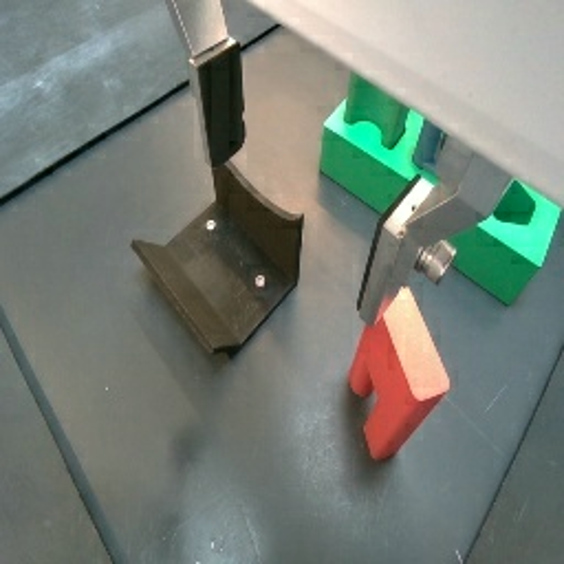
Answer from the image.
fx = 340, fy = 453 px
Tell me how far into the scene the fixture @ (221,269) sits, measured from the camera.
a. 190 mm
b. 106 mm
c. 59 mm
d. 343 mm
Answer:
d
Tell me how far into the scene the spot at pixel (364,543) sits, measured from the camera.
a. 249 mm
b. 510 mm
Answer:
a
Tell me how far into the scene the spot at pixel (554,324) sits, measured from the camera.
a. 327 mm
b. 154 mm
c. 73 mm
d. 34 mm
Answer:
a
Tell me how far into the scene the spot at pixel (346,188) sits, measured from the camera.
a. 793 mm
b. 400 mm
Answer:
b
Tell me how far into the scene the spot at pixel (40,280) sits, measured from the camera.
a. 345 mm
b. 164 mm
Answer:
a
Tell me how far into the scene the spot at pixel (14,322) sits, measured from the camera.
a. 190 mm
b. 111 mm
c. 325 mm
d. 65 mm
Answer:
c
